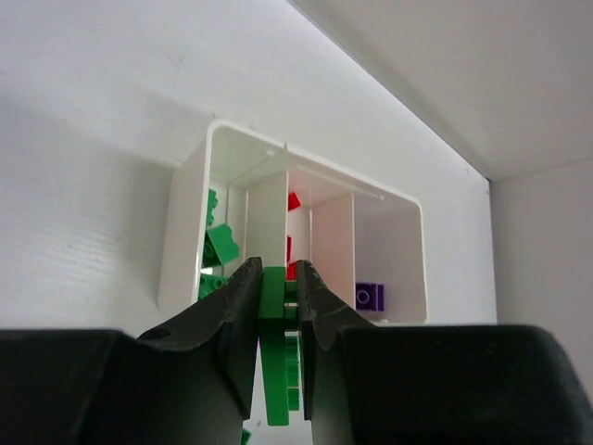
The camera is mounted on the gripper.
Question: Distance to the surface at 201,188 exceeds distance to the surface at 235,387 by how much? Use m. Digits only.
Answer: 0.160

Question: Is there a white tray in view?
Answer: Yep.

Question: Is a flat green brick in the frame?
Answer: Yep.

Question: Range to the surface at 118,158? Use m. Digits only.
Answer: 0.290

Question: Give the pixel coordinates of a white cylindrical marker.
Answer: Not found.

